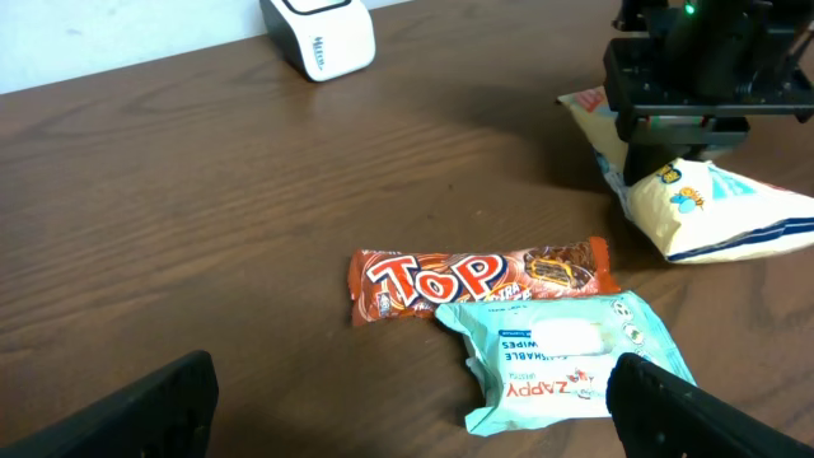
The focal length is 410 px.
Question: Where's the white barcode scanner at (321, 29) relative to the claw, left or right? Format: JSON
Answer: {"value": "left"}

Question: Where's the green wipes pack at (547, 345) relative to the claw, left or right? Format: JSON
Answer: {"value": "right"}

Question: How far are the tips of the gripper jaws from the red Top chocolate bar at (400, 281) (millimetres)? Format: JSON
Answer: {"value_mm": 162}

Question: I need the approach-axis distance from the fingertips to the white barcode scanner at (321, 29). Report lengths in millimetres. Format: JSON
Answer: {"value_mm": 388}

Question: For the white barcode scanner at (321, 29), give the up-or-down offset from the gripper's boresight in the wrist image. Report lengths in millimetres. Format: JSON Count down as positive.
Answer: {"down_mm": -71}

